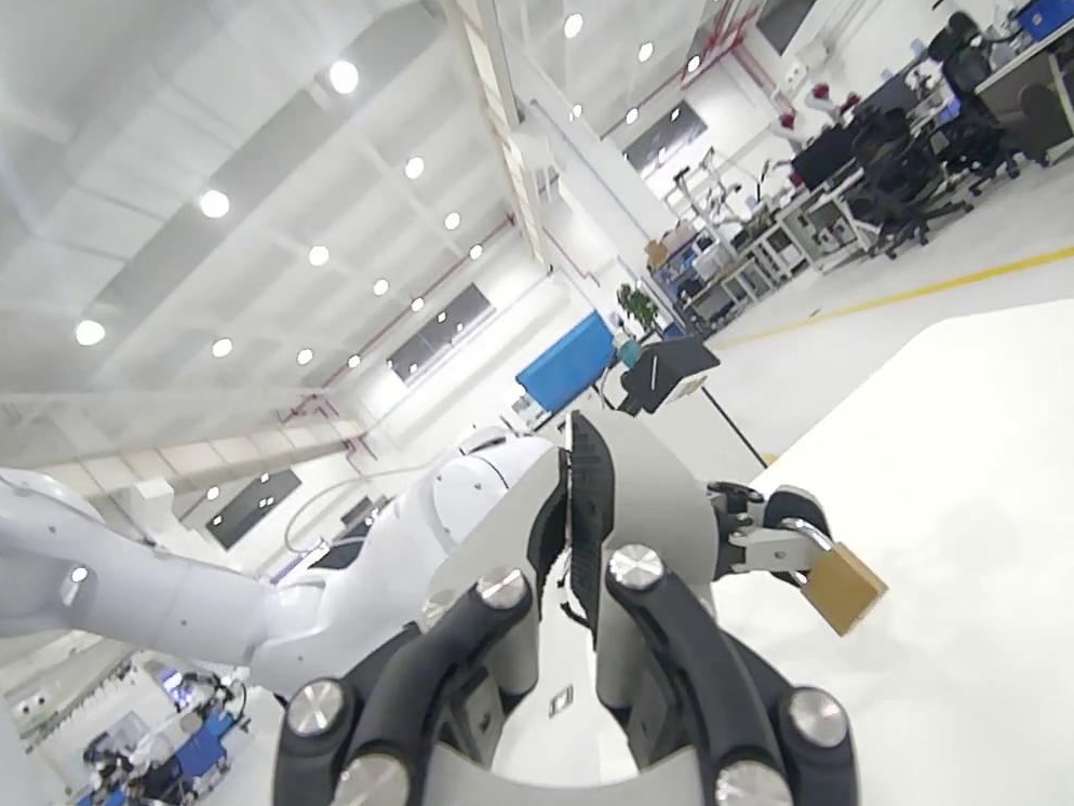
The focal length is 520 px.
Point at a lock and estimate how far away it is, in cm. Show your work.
Pixel: (843, 588)
Opposite edges: (802, 590), (845, 546)
Apparent span = sqrt((845 - 802)^2 + (590 - 546)^2) = 62 px
Actual span ≈ 3.5 cm
Distance from the camera = focal length * actual span / apparent span = 520 * 3.5 / 62 = 29.4 cm
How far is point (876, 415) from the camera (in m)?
0.56
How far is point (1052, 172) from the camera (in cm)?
309.7
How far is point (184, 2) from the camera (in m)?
2.27
